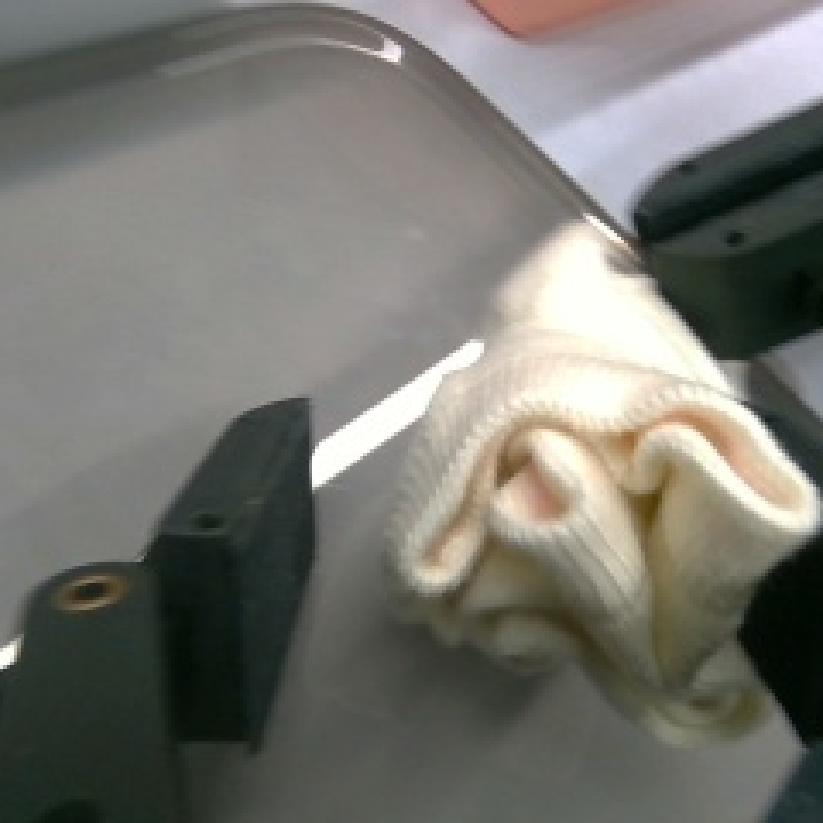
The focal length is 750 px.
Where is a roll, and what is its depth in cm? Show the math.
Position in the image: (588, 498)
Endpoints: (435, 399), (785, 555)
Span in the image = sqrt((785 - 435)**2 + (555 - 399)**2) = 383 px
Real span ~ 3.9 cm
Depth = focal length * real span / span in the image = 750 * 3.9 / 383 = 7.6 cm
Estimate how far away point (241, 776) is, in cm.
9.3
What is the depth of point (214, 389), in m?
0.120
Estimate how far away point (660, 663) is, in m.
0.077
